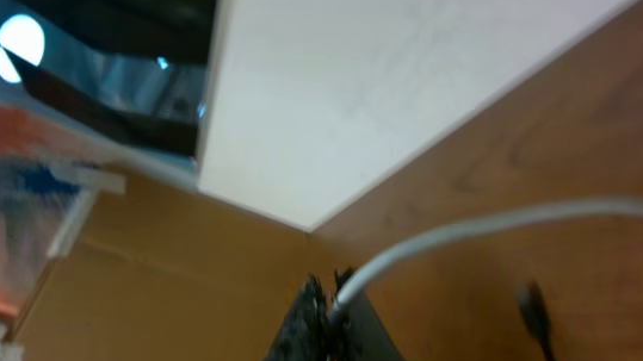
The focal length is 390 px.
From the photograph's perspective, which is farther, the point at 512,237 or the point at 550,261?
the point at 512,237

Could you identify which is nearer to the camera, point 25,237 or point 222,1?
point 222,1

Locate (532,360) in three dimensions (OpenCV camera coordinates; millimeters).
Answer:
(167, 143, 309)

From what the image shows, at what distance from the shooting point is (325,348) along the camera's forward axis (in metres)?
0.067

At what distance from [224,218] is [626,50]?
958 millimetres

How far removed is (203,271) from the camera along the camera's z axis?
40.42 inches

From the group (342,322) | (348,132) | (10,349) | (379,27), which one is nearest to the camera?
(342,322)

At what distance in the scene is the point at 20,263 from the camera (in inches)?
35.50

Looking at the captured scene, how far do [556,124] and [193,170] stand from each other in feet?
2.864

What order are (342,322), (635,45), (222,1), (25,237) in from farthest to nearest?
(25,237)
(222,1)
(635,45)
(342,322)

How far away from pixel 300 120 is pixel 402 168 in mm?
199

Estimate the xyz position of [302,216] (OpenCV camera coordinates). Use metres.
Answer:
(-0.052, 0.097, 1.066)

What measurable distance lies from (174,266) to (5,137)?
54.5 centimetres

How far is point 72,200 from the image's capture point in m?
0.981

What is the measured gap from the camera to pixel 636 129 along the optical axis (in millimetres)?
295

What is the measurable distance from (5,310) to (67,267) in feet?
0.467

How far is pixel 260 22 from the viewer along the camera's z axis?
48.2 cm

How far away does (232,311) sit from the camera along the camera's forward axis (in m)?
1.020

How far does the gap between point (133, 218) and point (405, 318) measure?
0.793 m

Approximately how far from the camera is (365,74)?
1.692ft

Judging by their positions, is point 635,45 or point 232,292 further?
point 232,292

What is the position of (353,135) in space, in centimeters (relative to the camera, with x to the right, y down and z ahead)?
(5.4, -7.7, 65.3)

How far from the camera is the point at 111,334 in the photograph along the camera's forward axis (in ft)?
2.996
